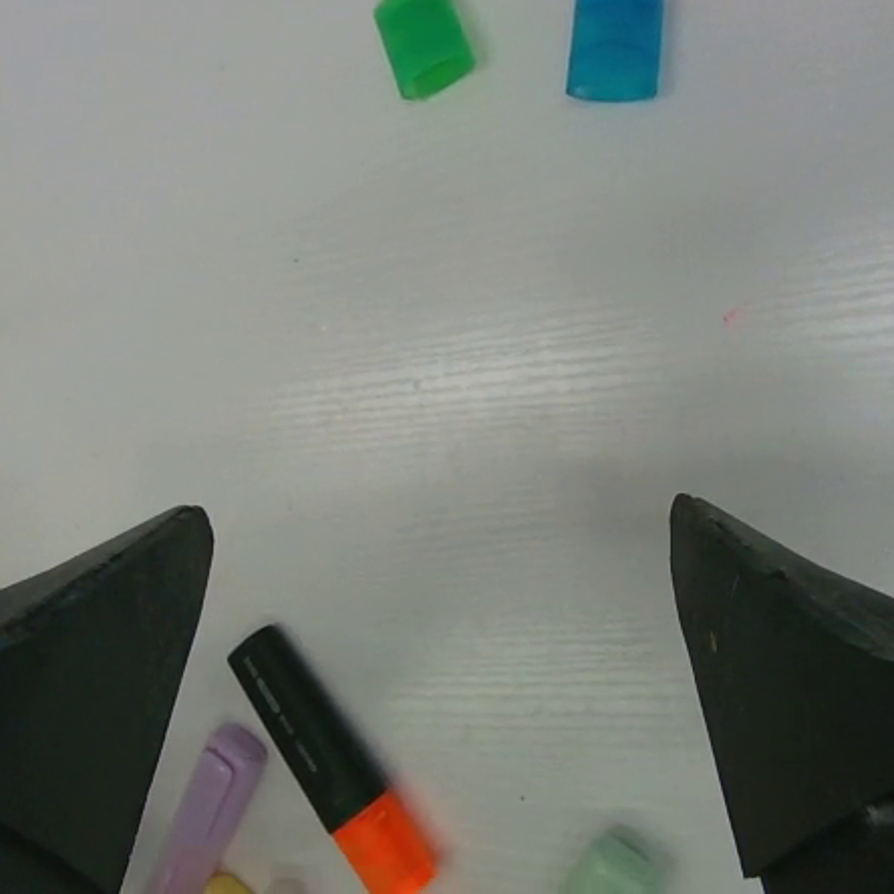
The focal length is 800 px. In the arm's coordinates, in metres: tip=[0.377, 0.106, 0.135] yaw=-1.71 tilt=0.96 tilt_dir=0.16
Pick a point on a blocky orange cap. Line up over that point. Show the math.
Blocky orange cap: pixel (383, 842)
Spot straight below the gripper: (585, 485)
Offset right in the image ≈ -0.069 m
Offset up in the image ≈ -0.121 m
Image right, in the arm's axes = (cos(yaw), sin(yaw)) = (cos(-1.71), sin(-1.71)) = (-0.139, -0.990)
Image up, in the arm's axes = (-sin(yaw), cos(yaw)) = (0.990, -0.139)
Move = offset right × image right + offset up × image up = -0.069 × (-0.139, -0.990) + (-0.121) × (0.990, -0.139) = (-0.110, 0.085) m
Target = tip + move = (0.377, 0.106) + (-0.110, 0.085) = (0.267, 0.191) m
Distance to move = √((-0.110)² + 0.085²) = 0.139 m
Lined up already (within 0.02 m)? 0.139 ≥ 0.02, so no
